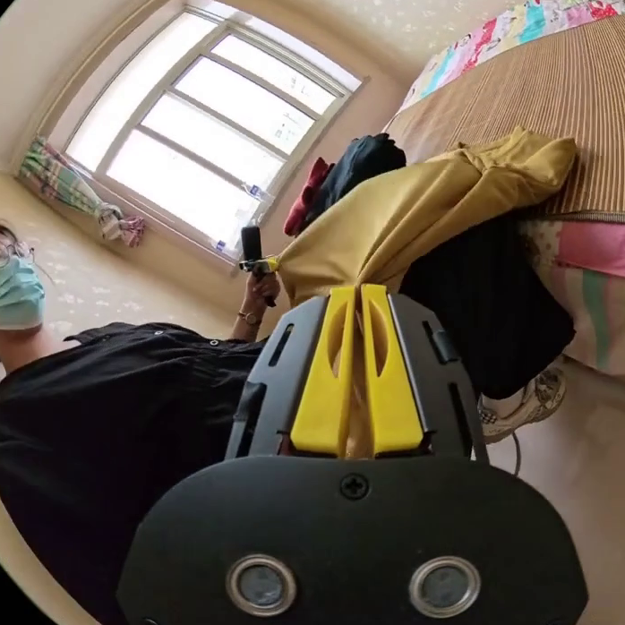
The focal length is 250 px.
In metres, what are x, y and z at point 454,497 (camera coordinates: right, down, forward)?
(0.028, 0.041, 0.040)

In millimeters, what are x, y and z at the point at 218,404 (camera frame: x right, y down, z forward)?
(-133, 127, 331)

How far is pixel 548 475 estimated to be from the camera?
1.470ft

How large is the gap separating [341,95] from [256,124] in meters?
0.81

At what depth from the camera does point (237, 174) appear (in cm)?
181.5

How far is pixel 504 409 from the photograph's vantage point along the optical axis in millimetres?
428

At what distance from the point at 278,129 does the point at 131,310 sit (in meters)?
1.76

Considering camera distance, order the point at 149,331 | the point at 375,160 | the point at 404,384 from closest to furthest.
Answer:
the point at 404,384, the point at 149,331, the point at 375,160

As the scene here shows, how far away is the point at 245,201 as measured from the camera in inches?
73.22

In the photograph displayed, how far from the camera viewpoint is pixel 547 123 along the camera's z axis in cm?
24.8

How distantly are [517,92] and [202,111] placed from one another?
7.359ft

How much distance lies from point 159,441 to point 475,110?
1.03 m

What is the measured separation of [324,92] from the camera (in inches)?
67.77

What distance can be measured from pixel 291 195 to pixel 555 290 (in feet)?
5.83

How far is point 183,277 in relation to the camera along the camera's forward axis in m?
1.73

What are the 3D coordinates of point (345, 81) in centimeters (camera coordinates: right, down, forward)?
(19.9, -200.0, 160.1)

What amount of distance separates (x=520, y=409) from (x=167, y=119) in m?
2.81

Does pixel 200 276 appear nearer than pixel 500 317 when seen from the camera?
No

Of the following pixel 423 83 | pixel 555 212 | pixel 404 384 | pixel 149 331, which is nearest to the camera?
pixel 404 384

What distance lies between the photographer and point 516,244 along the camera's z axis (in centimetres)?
26.8

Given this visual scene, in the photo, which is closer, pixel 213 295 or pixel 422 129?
pixel 422 129

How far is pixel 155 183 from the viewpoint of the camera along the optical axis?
1.71 meters
